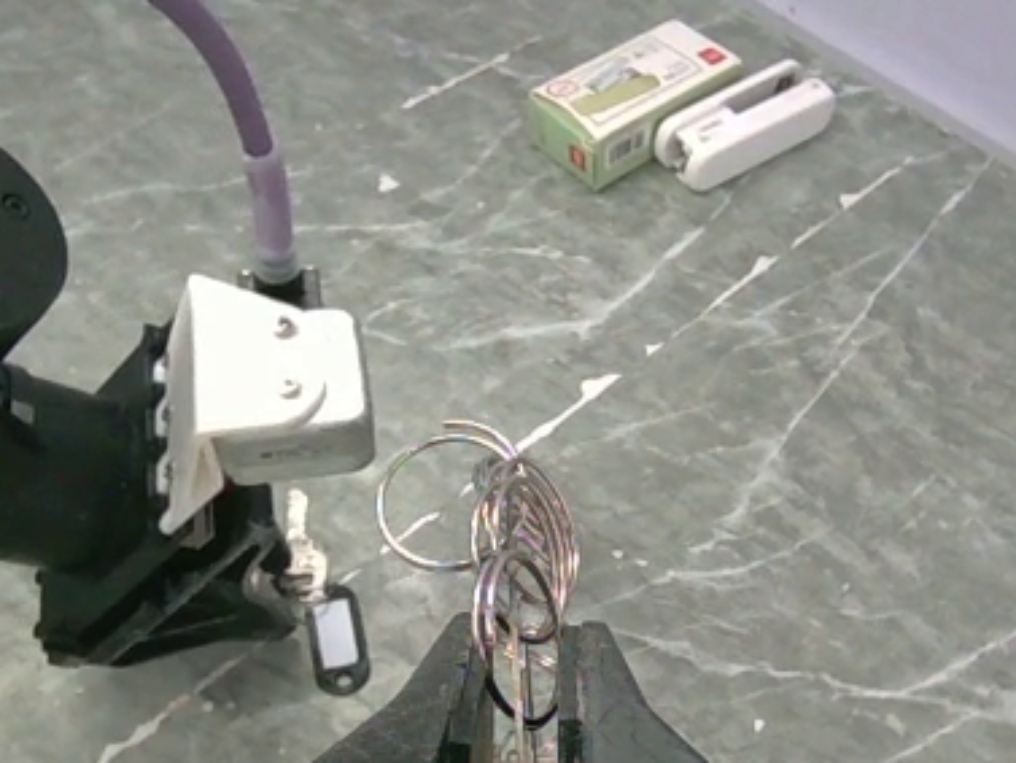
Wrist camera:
How far away does the small box sit from the point where this was shot?
A. 8 cm
B. 30 cm
C. 16 cm
D. 56 cm
=> D. 56 cm
How long does the small box measure from end to end?
A. 18 cm
B. 43 cm
C. 28 cm
D. 12 cm
=> D. 12 cm
